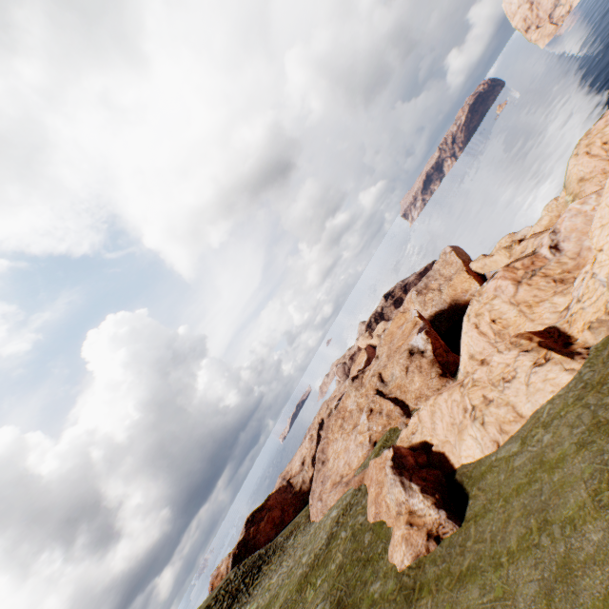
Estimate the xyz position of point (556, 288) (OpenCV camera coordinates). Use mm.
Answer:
(18856, -1176, 22812)

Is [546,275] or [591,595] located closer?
[591,595]

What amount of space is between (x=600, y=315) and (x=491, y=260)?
4279 centimetres

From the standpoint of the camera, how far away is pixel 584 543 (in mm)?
8852

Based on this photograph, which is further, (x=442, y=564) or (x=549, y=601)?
(x=442, y=564)

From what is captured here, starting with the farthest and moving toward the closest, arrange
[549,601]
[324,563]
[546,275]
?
[324,563] > [546,275] > [549,601]

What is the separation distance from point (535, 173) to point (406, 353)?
191ft

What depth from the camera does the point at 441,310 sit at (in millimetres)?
64875

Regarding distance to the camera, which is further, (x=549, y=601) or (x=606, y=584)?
(x=549, y=601)

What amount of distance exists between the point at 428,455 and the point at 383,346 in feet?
119

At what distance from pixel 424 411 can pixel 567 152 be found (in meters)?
65.2

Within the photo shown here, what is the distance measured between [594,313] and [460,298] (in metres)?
45.8

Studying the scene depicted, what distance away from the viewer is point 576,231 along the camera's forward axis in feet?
78.3

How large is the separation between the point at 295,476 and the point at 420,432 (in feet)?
196

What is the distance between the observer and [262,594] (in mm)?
35250

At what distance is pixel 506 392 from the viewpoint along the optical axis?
19266mm

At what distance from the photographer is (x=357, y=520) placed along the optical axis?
89.8 feet

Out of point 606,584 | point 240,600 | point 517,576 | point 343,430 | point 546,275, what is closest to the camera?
point 606,584

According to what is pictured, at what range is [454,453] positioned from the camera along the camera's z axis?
22297mm

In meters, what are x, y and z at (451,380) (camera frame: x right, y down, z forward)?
(17.49, 9.00, 36.22)

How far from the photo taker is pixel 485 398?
20594mm

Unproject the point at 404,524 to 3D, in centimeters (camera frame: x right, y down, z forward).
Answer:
(623, 1367, 1889)

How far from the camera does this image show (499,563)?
463 inches
